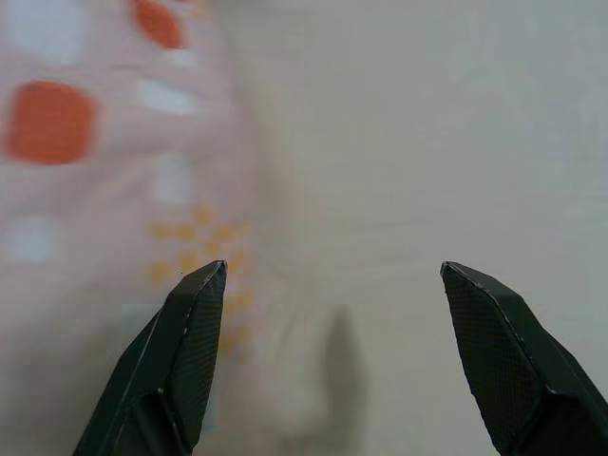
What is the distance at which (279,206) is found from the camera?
0.20 m

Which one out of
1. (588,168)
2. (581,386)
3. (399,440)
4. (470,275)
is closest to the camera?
(581,386)

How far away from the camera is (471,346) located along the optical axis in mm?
92

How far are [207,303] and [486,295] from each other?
6.5 centimetres

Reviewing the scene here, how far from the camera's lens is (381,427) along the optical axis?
155 mm

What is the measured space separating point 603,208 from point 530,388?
18.6cm

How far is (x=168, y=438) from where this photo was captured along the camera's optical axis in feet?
0.24

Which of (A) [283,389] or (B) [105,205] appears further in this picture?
(A) [283,389]

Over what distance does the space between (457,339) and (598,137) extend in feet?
0.69

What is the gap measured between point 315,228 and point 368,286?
4.1cm

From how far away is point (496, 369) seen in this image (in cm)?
8.1

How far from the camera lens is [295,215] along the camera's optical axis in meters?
0.20

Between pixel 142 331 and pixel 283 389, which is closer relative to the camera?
pixel 142 331

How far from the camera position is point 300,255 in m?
0.19

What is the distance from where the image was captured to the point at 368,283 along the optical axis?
0.19 m

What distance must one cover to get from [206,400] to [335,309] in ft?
0.34

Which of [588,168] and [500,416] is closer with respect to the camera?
[500,416]

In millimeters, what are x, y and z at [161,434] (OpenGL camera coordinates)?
(-26, -39, -71)

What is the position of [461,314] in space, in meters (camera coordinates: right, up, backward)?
(0.041, -0.024, -0.098)

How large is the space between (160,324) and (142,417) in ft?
0.06

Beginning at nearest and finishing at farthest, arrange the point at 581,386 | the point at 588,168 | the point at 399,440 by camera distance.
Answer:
the point at 581,386 < the point at 399,440 < the point at 588,168

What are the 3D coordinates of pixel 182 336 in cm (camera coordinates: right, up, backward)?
(-2.4, -2.2, -7.6)

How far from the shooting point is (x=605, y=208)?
0.676 ft
